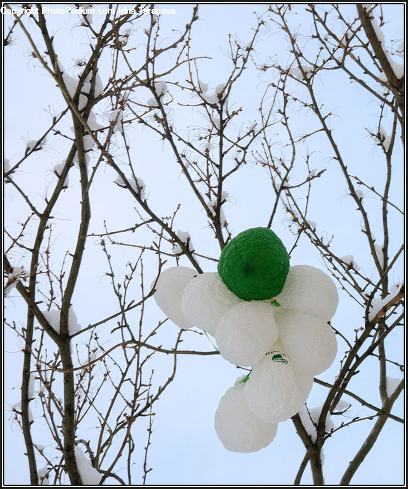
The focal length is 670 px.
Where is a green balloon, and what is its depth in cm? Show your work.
Position in the image: (254, 264)
Endpoints: (245, 299), (264, 227)
Apparent size = √((264 - 245)² + (299 - 227)²) = 74 px
Physical size ≈ 20.4 cm
Distance = focal length × physical size / apparent size = 670 × 20.4 / 74 = 184.7 cm
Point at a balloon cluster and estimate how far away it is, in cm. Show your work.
Position in the image: (258, 331)
Endpoints: (238, 235), (271, 440)
Apparent size = √((271 - 238)² + (440 - 235)²) = 208 px
Physical size ≈ 57.5 cm
Distance = focal length × physical size / apparent size = 670 × 57.5 / 208 = 185.2 cm
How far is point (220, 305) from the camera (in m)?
1.866
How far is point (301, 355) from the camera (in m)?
1.856
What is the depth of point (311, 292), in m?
1.888
